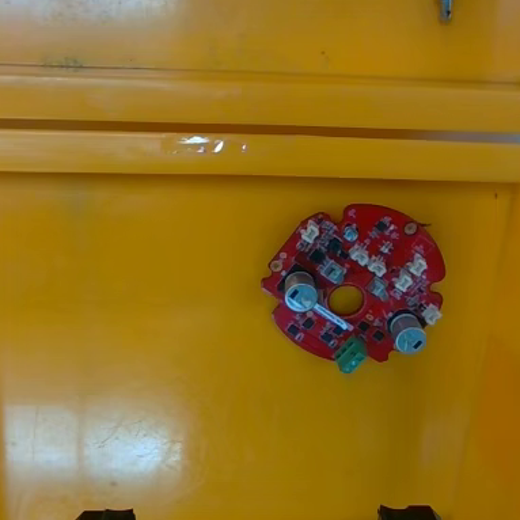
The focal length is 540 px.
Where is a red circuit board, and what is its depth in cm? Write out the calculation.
Location: (402, 246)
Opposite edges: (287, 336), (423, 227)
Span in the image = sqrt((423 - 287)^2 + (336 - 227)^2) = 174 px
Real span: about 9.1 cm
Depth = focal length * real span / span in the image = 540 * 9.1 / 174 = 28.2 cm
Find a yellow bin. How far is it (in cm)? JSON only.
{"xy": [132, 101], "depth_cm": 19.2}
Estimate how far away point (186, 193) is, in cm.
26.3
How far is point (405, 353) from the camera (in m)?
0.277
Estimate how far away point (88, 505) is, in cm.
32.2
